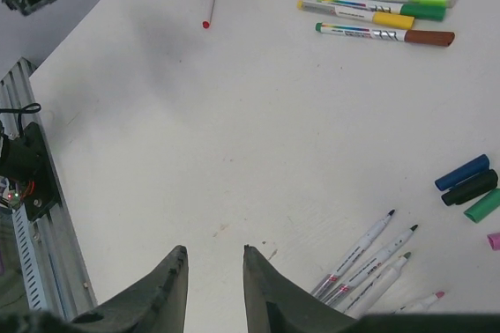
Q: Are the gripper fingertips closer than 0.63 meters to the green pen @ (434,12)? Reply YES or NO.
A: YES
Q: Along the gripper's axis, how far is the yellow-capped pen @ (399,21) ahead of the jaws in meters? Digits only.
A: 0.291
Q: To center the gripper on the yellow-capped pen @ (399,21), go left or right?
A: right
